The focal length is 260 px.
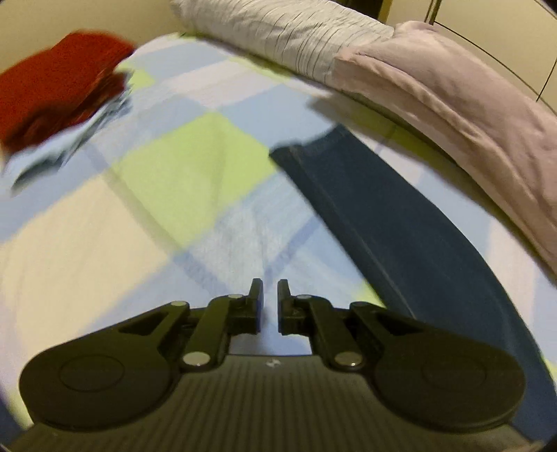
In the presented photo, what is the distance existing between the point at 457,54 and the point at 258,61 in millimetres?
365

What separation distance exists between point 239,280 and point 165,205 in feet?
0.315

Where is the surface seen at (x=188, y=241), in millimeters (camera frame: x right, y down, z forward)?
(-71, 11, 207)

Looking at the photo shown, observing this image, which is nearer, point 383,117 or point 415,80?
point 415,80

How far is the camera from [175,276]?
188 millimetres

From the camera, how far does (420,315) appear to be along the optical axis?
0.201 meters

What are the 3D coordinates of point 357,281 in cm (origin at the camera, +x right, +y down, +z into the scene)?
(7.1, 4.6, 21.6)

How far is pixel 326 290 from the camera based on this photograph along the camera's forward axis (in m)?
0.207

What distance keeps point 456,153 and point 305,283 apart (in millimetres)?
314

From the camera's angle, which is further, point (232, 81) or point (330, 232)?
point (232, 81)

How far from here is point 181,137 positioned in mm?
275

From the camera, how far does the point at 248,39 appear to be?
407 mm

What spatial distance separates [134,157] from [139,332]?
0.751ft

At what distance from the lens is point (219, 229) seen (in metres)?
0.220

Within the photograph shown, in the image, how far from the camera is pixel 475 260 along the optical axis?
24.4 centimetres

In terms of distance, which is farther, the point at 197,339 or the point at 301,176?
the point at 301,176

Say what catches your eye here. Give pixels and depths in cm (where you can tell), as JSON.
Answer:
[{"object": "navy garment", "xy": [400, 222], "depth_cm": 25.6}, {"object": "red folded garment", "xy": [59, 87]}, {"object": "white pillow", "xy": [278, 31], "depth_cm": 37.3}, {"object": "checked bedsheet", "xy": [181, 167], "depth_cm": 25.0}, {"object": "lilac pillow", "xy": [452, 97], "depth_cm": 26.9}]

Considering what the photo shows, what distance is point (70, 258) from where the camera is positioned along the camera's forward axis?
0.170 meters
